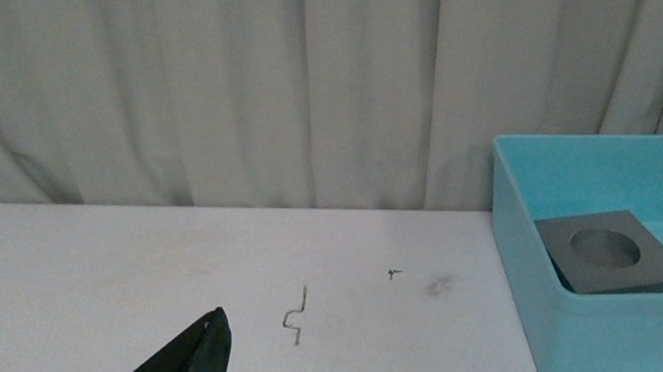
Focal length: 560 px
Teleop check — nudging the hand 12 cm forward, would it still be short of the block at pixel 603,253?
yes

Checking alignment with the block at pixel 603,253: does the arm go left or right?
right

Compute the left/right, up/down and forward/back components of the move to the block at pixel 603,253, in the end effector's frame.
right: 15.2 cm; down: 17.9 cm; forward: 26.9 cm

